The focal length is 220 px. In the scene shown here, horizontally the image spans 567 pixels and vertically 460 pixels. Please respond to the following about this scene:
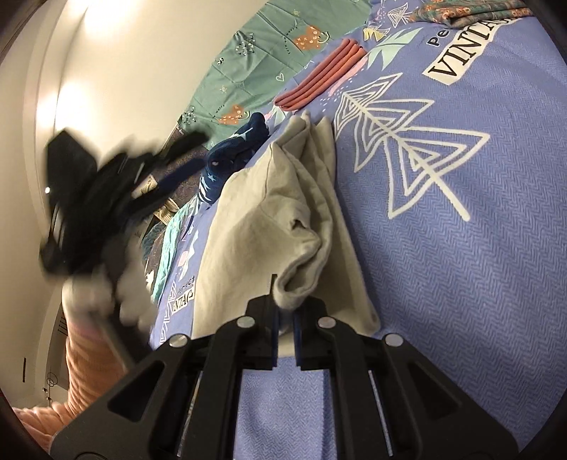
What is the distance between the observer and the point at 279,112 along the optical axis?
0.603 m

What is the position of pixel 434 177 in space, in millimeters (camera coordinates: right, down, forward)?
(88, -28, 103)

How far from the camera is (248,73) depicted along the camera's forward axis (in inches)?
36.17

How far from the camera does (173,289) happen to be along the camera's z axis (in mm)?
528

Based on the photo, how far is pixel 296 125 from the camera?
216 mm

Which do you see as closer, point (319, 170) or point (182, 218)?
point (319, 170)

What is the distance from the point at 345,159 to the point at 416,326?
14.8 cm

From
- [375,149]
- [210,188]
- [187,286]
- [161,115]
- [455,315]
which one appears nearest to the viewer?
[455,315]

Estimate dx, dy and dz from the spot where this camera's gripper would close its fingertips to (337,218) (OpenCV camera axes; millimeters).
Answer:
(36, -40, 19)

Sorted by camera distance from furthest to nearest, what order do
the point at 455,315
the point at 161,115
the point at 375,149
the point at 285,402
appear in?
the point at 161,115
the point at 375,149
the point at 285,402
the point at 455,315

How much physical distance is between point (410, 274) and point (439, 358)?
0.046 m

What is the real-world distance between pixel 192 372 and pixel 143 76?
1.721 m

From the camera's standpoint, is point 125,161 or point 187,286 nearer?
point 125,161

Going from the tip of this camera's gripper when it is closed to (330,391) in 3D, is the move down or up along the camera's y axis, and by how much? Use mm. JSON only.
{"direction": "down", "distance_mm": 51}

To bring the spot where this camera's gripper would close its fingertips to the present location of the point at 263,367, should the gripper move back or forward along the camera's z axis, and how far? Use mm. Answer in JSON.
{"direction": "back", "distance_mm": 62}

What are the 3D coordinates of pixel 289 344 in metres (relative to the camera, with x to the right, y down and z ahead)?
(0.004, 0.072, 0.117)

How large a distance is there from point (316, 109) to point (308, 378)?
0.322 m

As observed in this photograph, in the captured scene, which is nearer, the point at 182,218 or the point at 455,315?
the point at 455,315

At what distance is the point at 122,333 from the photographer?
0.118 m

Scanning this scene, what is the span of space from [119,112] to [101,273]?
180.4 centimetres

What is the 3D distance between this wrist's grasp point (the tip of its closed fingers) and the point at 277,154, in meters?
0.109

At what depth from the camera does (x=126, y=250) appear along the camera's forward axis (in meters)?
0.151

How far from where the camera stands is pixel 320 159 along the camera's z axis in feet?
0.644

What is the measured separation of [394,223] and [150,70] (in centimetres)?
167.4

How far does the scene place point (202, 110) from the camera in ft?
3.645

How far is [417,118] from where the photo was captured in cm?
12.6

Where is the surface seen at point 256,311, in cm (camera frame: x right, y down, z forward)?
(-1.2, 3.9, 9.0)
